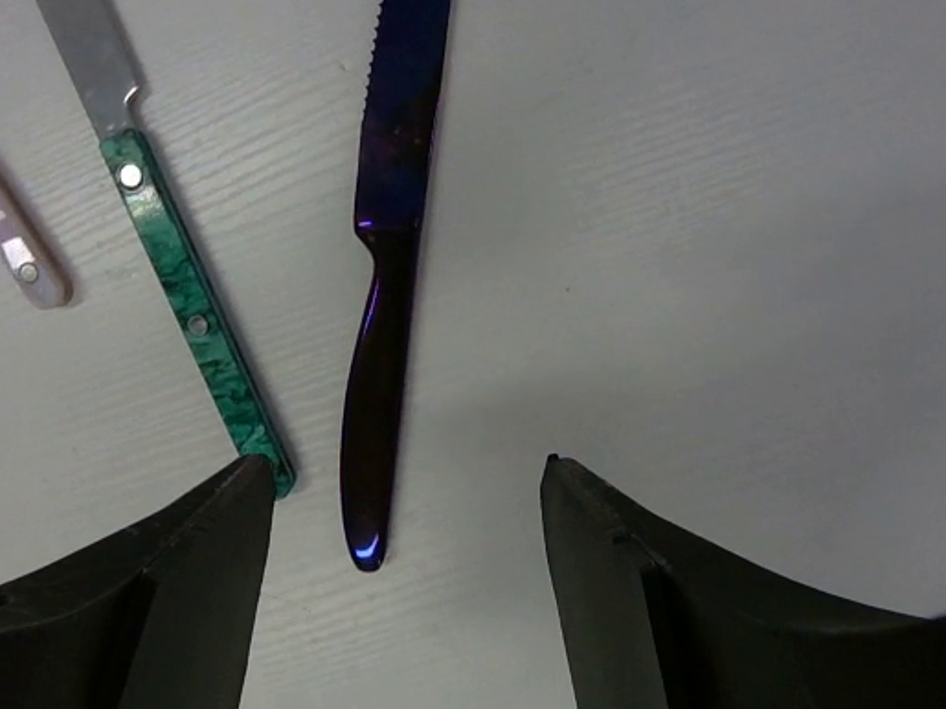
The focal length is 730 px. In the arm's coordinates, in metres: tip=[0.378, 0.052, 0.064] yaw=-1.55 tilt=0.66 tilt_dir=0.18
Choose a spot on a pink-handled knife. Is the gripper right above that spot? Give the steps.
Pink-handled knife: at (48, 278)
Where the gripper would land: (434, 398)
Offset right in the picture ≈ -0.114 m
Offset up in the picture ≈ 0.035 m
Picture right, in the arm's axes = (cos(yaw), sin(yaw)) = (cos(-1.55), sin(-1.55)) = (0.021, -1.000)
Picture up, in the arm's axes = (-sin(yaw), cos(yaw)) = (1.000, 0.021)
Move = offset right * picture right + offset up * picture up = -0.114 * (0.021, -1.000) + 0.035 * (1.000, 0.021) = (0.033, 0.115) m
Goal = tip + move = (0.378, 0.052) + (0.033, 0.115) = (0.411, 0.167) m
Length of the move = sqrt(0.033^2 + 0.115^2) = 0.120 m
Lined up (within 0.02 m)? 0.120 >= 0.02, so no
